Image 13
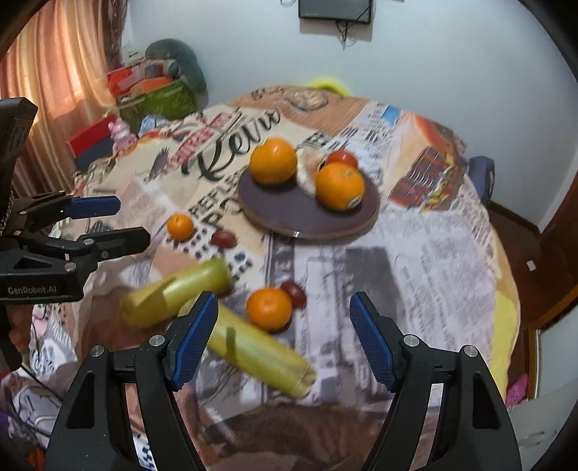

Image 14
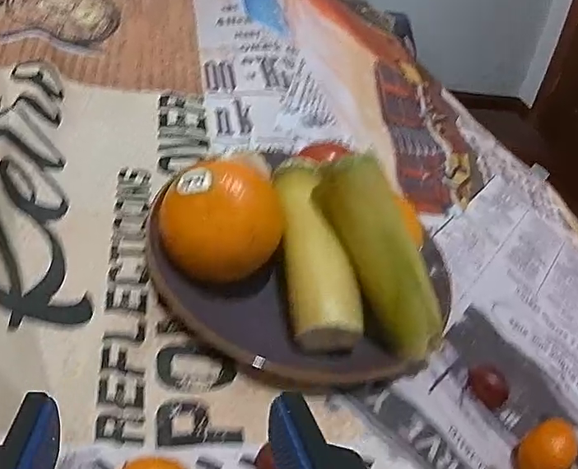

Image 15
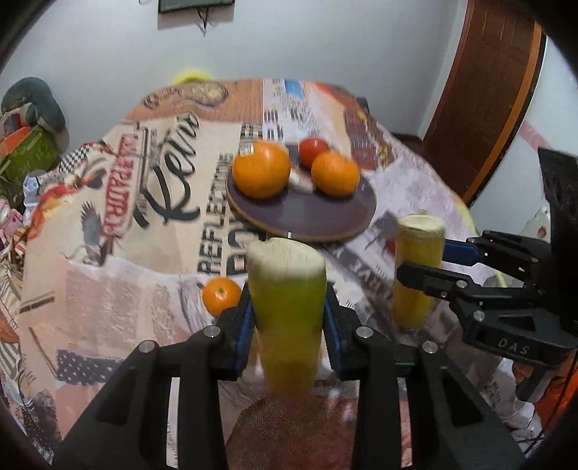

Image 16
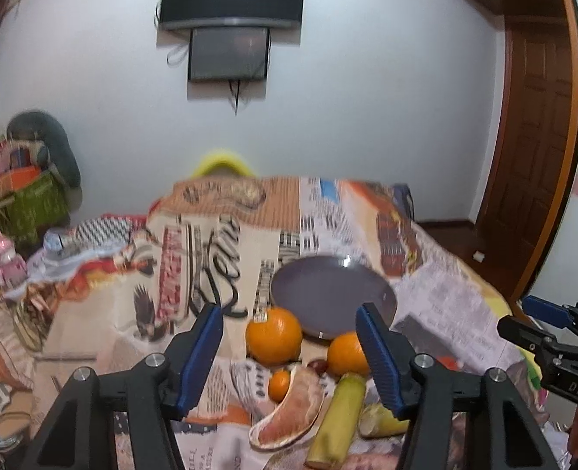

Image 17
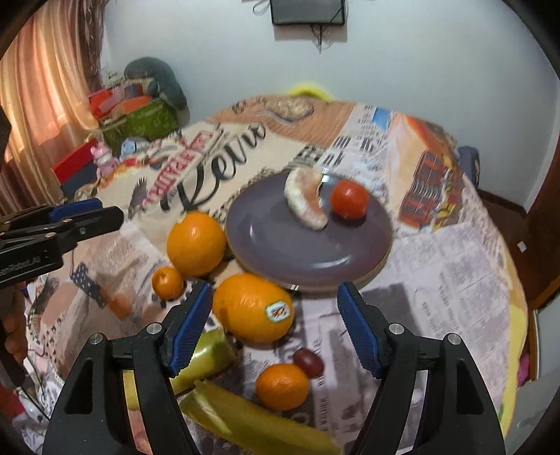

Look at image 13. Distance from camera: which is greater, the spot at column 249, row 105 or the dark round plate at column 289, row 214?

Depth comparison of the spot at column 249, row 105 and the dark round plate at column 289, row 214: the farther is the spot at column 249, row 105.

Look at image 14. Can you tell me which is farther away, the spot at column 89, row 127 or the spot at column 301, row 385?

Of the spot at column 89, row 127 and the spot at column 301, row 385, the one with the larger depth is the spot at column 89, row 127.

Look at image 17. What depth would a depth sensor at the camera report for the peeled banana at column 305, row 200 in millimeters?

The peeled banana at column 305, row 200 has a depth from the camera of 258 millimetres.

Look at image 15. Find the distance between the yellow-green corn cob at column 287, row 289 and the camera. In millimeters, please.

Along the camera's viewing axis, the yellow-green corn cob at column 287, row 289 is 81 millimetres out.

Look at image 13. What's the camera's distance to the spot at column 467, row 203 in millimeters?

The scene depth at the spot at column 467, row 203 is 298 millimetres.

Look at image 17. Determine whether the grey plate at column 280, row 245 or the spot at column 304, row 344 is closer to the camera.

Comparing the grey plate at column 280, row 245 with the spot at column 304, row 344, the nearer to the camera is the spot at column 304, row 344.

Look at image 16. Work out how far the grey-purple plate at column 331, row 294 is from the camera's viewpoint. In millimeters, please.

Along the camera's viewing axis, the grey-purple plate at column 331, row 294 is 409 millimetres out.

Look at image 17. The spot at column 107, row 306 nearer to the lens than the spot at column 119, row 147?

Yep

